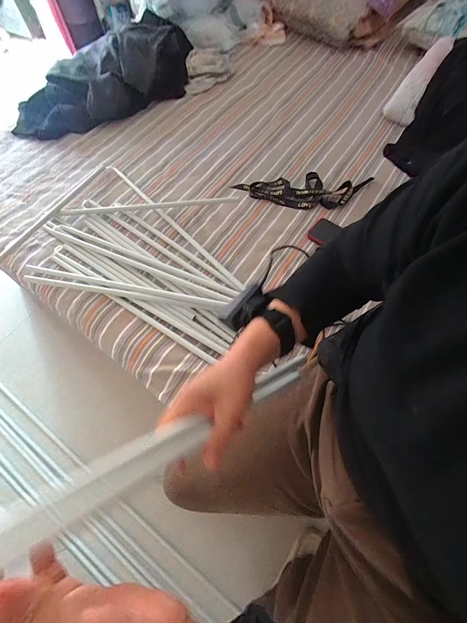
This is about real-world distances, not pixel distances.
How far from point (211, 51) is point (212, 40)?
0.065 m

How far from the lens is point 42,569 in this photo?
0.201 metres

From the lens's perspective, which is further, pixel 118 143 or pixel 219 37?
pixel 219 37

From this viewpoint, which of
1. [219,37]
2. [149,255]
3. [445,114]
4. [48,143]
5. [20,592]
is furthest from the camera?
[219,37]

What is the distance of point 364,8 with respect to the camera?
115.9 cm

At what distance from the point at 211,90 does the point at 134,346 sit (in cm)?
105.6

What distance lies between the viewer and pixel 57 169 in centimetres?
96.0

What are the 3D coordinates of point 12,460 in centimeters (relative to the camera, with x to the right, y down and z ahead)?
(-78.3, 52.9, 103.3)

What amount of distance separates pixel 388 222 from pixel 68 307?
745 millimetres

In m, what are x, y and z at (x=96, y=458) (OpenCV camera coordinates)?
(-0.470, 0.506, 1.001)

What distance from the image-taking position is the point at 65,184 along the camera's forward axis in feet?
3.032

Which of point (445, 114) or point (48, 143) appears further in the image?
point (48, 143)

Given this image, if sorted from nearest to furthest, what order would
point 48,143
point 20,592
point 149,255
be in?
point 20,592 → point 149,255 → point 48,143

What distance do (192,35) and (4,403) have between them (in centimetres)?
166.4

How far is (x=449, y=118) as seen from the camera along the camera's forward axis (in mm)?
923

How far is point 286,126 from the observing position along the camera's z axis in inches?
41.74

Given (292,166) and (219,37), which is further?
(219,37)

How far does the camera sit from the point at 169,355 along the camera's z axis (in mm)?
648

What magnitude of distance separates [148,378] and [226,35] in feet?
4.666

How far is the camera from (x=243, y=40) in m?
1.247

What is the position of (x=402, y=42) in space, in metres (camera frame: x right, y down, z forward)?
(0.687, -1.097, 1.186)

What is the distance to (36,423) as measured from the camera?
1.099 meters

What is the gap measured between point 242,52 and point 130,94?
1.864 ft
